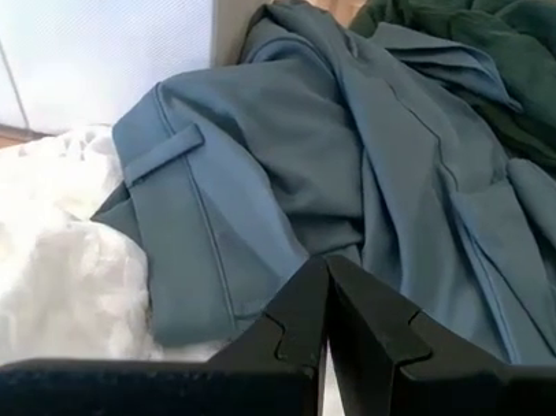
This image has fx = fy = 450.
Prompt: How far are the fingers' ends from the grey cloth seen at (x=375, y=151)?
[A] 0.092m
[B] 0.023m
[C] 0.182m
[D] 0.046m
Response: C

